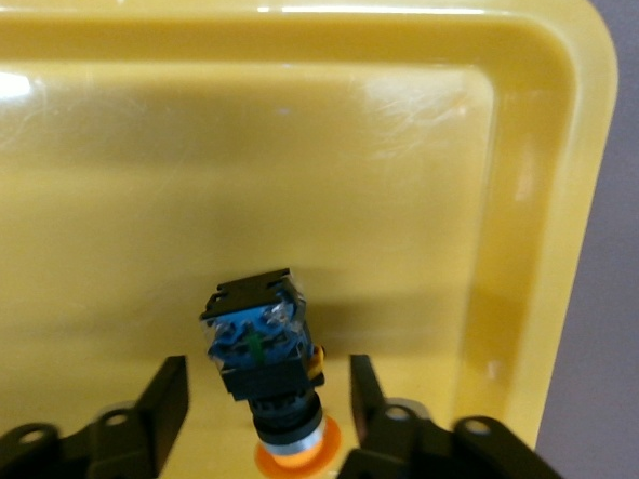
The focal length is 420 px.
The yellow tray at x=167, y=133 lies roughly 10.1cm from the fingertips.
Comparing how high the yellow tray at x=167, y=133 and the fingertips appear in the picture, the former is higher.
